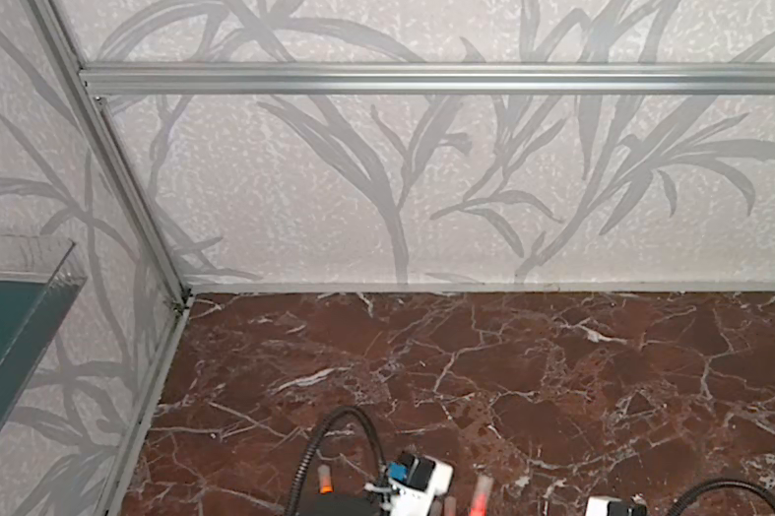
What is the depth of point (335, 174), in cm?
110.7
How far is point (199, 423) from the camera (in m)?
1.071
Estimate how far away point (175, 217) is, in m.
1.159
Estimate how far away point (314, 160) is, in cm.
108.8
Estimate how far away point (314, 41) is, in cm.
94.4
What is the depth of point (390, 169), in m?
1.103
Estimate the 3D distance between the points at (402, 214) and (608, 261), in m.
0.359
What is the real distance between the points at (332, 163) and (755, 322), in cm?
72.4
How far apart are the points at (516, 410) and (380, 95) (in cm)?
49.1
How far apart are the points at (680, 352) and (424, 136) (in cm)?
51.8
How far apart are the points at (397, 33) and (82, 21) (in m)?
0.395
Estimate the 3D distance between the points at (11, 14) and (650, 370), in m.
0.962
